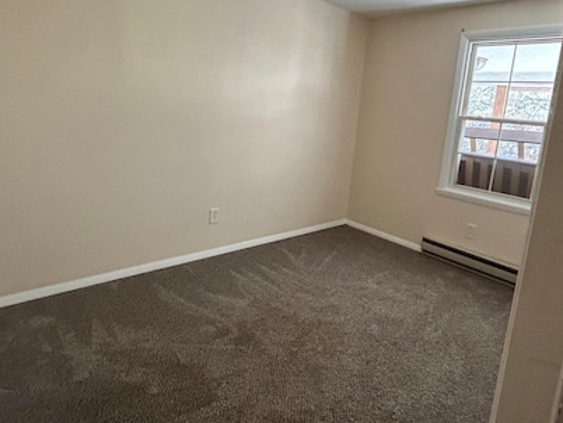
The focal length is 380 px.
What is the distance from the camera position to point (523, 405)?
137cm

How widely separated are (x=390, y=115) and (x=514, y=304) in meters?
2.81

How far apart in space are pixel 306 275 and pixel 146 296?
3.83 ft

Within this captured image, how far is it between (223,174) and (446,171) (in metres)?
2.07

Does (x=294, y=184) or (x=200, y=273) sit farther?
(x=294, y=184)

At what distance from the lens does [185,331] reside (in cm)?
230

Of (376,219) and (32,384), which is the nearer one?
(32,384)

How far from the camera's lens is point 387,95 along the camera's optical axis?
12.3ft

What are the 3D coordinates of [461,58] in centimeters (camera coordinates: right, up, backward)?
(163, 139, -311)

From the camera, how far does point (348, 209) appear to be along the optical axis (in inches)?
174

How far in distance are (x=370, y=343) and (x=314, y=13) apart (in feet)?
9.42

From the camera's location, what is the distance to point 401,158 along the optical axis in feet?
12.3

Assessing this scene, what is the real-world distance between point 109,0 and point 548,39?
321 cm

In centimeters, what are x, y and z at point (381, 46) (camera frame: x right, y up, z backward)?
(107, 175, -372)

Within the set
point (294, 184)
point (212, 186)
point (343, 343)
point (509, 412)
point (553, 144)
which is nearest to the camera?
point (553, 144)

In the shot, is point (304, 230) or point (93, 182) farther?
point (304, 230)

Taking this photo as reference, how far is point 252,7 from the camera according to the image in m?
2.93

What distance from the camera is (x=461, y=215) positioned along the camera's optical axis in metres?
3.33

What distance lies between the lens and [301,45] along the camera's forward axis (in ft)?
11.1

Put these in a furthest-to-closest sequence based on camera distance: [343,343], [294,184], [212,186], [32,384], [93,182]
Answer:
[294,184] > [212,186] > [93,182] > [343,343] > [32,384]

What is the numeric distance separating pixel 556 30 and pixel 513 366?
8.52 feet

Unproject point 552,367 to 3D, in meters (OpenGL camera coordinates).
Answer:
(0.95, -0.54, -1.29)

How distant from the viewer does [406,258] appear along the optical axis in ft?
11.5
